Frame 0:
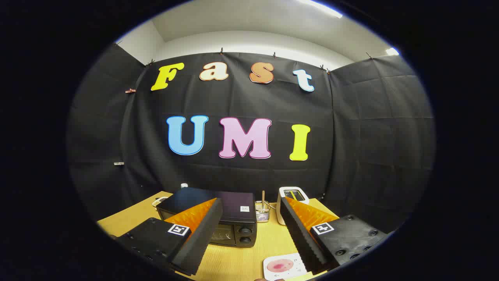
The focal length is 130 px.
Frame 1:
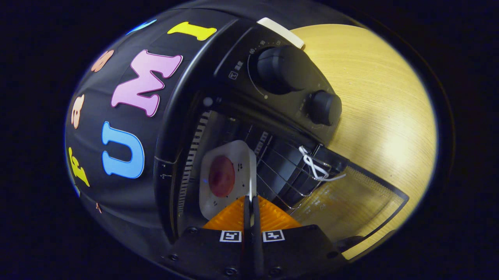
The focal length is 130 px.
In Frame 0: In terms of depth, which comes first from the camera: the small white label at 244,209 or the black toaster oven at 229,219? black toaster oven
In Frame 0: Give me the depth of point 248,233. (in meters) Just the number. 0.275
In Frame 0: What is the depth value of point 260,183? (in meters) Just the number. 0.871
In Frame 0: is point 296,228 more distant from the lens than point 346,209 No
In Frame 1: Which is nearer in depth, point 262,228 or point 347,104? point 262,228
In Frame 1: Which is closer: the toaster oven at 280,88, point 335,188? toaster oven at 280,88
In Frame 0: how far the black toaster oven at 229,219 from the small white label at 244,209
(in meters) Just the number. 0.074
